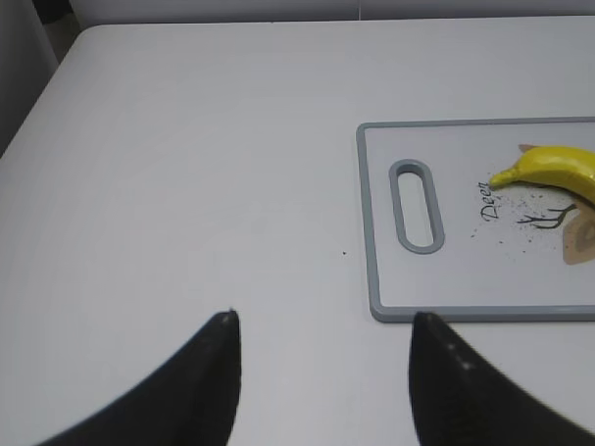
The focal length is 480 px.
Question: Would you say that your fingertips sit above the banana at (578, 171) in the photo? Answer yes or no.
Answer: no

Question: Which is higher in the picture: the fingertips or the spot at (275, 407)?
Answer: the fingertips

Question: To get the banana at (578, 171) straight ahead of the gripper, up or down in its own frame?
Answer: down

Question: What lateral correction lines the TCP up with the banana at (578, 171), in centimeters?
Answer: right by 22.2

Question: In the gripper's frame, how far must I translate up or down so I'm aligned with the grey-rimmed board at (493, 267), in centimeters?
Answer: down by 10.1

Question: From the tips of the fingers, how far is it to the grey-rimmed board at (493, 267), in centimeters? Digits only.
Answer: 30.7

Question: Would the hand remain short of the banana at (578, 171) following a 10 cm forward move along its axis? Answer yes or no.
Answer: yes

